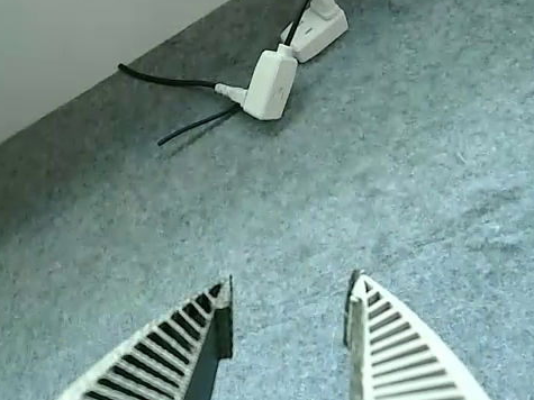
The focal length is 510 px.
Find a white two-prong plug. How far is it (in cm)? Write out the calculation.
Location: (264, 98)
Edges: (254, 71), (283, 111)
Apparent span = √((283 − 254)² + (111 − 71)²) = 49 px
Actual span ≈ 3.8 cm
Distance = focal length × actual span / apparent span = 510 × 3.8 / 49 = 39.6 cm
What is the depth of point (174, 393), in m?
0.095
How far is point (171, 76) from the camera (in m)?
0.481
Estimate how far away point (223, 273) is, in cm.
37.7
